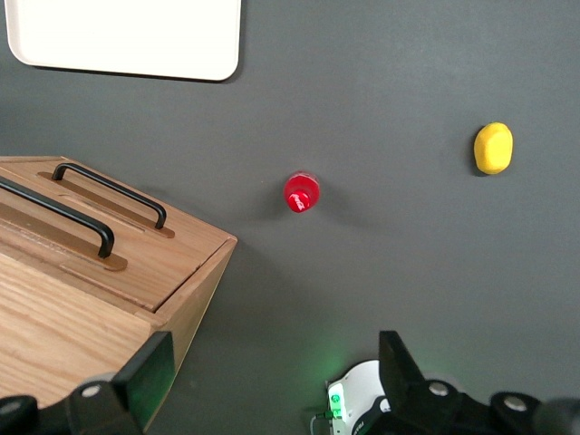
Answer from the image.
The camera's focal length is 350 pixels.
- Could you estimate how far the spot at pixel x=199, y=58 is from the camera, in inches? Roughly is fine. Spell it out.
- twenty-two inches
- Could you estimate how far the spot at pixel x=361, y=41 is from the camera, in inches? Roughly is fine. Spell it out.
- twenty-two inches
- Could you estimate how far the spot at pixel x=221, y=132 is from the camera, in inches? Roughly is fine. Spell it out.
- twenty-three inches
- Could you estimate how far the spot at pixel x=556, y=179 is from the camera, in inches? Roughly is fine. Spell it out.
- twenty-three inches
- Could you estimate how far the spot at pixel x=526, y=238 is from the camera, in inches? Roughly is fine. Spell it out.
- twenty-four inches
- Could you estimate how far the spot at pixel x=216, y=164 is from the camera, in inches? Roughly is fine. Spell it out.
- twenty-four inches
- Would you say the spot at pixel x=484, y=401 lies more than 60 inches from where the camera is? Return a boolean.
- false
- I need the actual distance from the spot at pixel x=361, y=41 to the spot at pixel x=556, y=179, not the on-screen one. (in inches) Roughly is fine. Spell it out.
- sixteen inches
